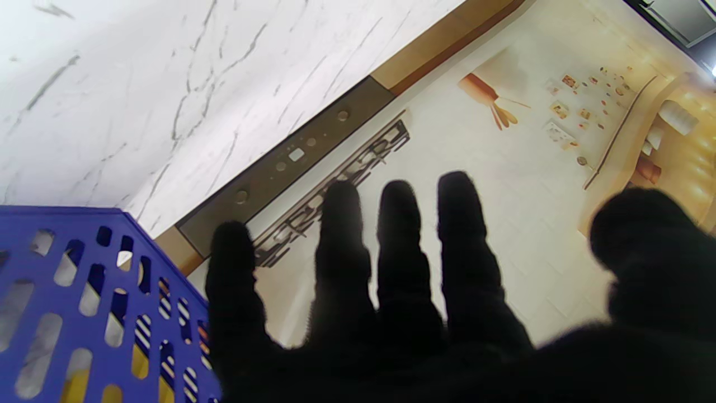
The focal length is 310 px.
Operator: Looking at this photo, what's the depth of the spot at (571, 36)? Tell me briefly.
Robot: In this image, the depth of the spot at (571, 36) is roughly 0.569 meters.
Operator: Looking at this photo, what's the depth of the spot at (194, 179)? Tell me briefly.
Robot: In this image, the depth of the spot at (194, 179) is roughly 0.372 meters.
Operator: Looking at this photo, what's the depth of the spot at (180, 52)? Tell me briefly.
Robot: In this image, the depth of the spot at (180, 52) is roughly 0.209 meters.
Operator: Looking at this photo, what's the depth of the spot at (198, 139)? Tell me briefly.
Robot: In this image, the depth of the spot at (198, 139) is roughly 0.311 meters.
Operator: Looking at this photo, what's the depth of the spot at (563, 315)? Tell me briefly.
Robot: In this image, the depth of the spot at (563, 315) is roughly 0.448 meters.
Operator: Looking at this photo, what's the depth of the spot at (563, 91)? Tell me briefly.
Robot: In this image, the depth of the spot at (563, 91) is roughly 0.536 meters.
